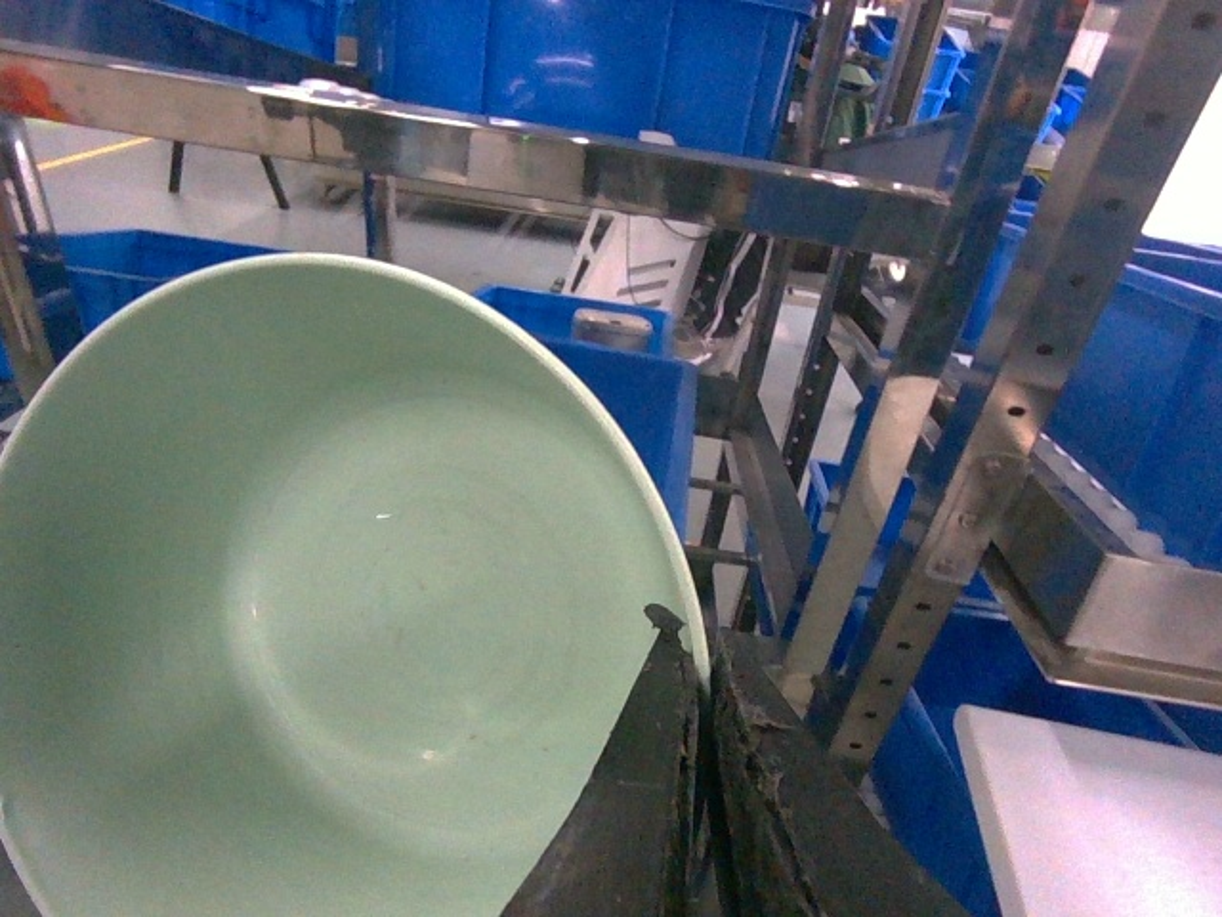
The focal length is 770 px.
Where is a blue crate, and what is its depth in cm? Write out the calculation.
Position in the image: (697, 71)
Endpoints: (375, 78), (789, 78)
Size in pixels = 789 - 375 = 414 px
Physical size ≈ 43.3 cm
Distance from the camera = focal length * physical size / size in pixels = 770 * 43.3 / 414 = 80.5 cm
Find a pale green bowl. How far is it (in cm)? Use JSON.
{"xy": [337, 549], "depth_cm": 15.2}
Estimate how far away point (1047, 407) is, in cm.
55.5
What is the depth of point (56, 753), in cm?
13.6
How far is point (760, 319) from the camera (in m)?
1.180
